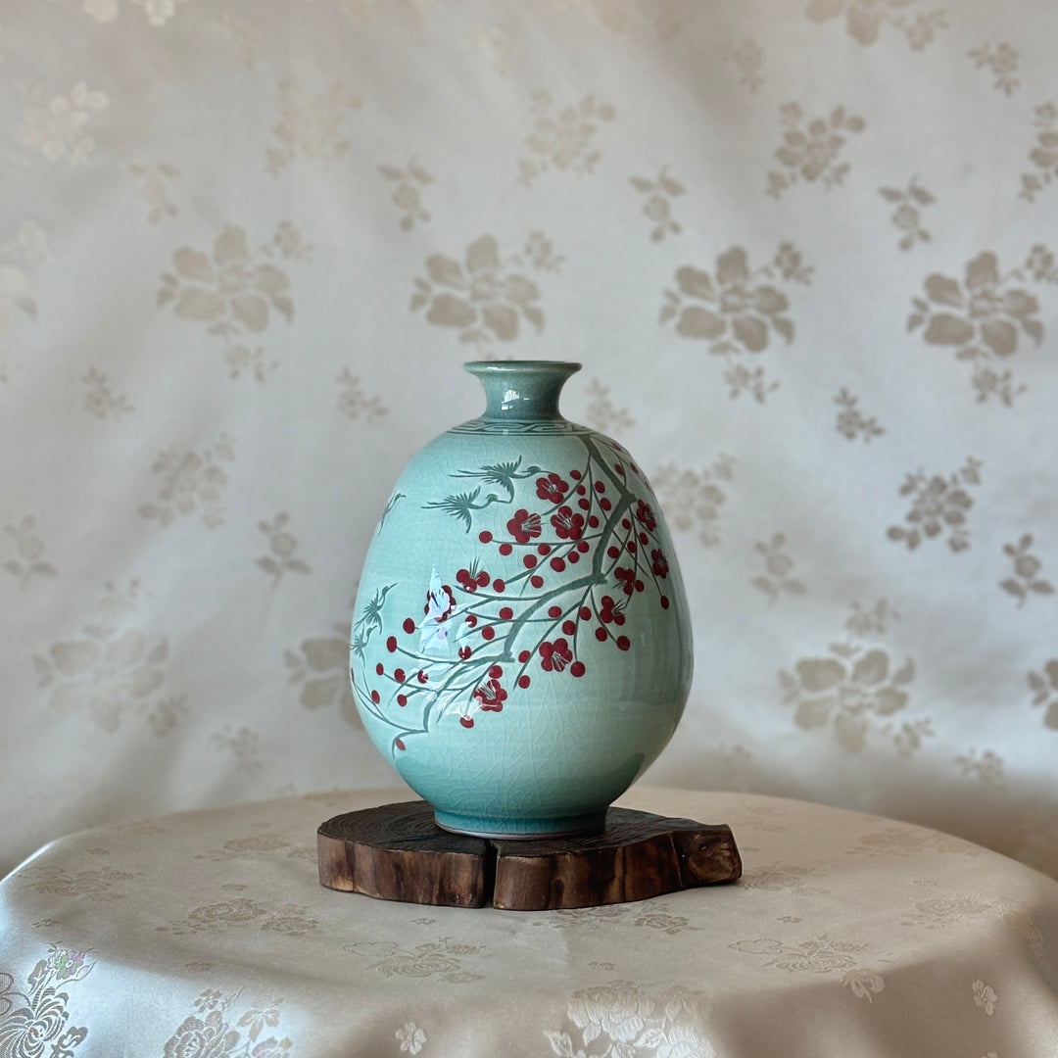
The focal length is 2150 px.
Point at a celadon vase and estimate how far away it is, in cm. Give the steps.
Pixel: (519, 619)
Edge pixels: (519, 835), (524, 360)
Span in pixels = √((524 - 519)² + (835 - 360)²) = 475 px
True span ≈ 23.7 cm
Distance = focal length × true span / span in pixels = 2150 × 23.7 / 475 = 107.3 cm
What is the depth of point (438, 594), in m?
1.070
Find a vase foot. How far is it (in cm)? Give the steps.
Pixel: (520, 825)
Edge pixels: (438, 825), (605, 828)
Span in pixels = √((605 - 438)² + (828 - 825)²) = 167 px
True span ≈ 8.6 cm
Distance = focal length × true span / span in pixels = 2150 × 8.6 / 167 = 110.7 cm
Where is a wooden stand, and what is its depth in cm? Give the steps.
Pixel: (519, 868)
Edge pixels: (319, 858), (739, 861)
Span in pixels = √((739 - 319)² + (861 - 858)²) = 420 px
True span ≈ 21.2 cm
Distance = focal length × true span / span in pixels = 2150 × 21.2 / 420 = 108.5 cm
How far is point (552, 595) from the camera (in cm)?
106.3
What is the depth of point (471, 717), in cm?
106.4
